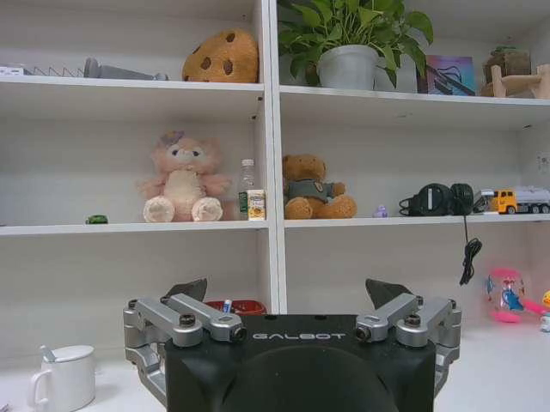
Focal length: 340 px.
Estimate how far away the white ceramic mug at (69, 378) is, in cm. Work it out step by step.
True size ≈ 10.4 cm
Opposite edges: (32, 378), (94, 378)
Size in the image = 94 - 32 = 62 px
Distance = focal length · true size / size in the image = 340 · 10.4 / 62 = 57.0 cm
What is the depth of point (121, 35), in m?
1.04
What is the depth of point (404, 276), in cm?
112.4
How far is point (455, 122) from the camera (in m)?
1.12
